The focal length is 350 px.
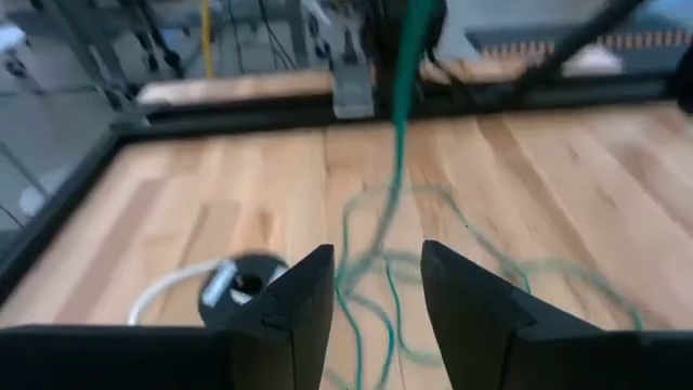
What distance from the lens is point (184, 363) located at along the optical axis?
35mm

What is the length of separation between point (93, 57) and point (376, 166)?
94.10 inches

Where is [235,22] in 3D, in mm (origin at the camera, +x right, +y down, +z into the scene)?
(-640, -990, 1957)

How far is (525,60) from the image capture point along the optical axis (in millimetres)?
555

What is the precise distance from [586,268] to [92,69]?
102.84 inches

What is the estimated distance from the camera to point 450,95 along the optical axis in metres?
0.46

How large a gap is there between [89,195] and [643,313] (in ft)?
1.74

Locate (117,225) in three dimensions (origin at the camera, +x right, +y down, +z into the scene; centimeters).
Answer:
(-23.5, 2.8, 35.3)

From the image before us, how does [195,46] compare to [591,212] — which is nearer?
[591,212]

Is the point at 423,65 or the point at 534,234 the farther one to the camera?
the point at 423,65

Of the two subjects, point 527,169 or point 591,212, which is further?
point 527,169

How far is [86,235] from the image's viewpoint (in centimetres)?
34.6

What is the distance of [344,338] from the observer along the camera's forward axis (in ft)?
0.82

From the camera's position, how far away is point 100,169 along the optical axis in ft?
1.36

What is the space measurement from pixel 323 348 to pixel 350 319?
0.589 feet

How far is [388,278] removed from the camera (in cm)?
28.5

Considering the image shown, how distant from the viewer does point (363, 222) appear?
331mm
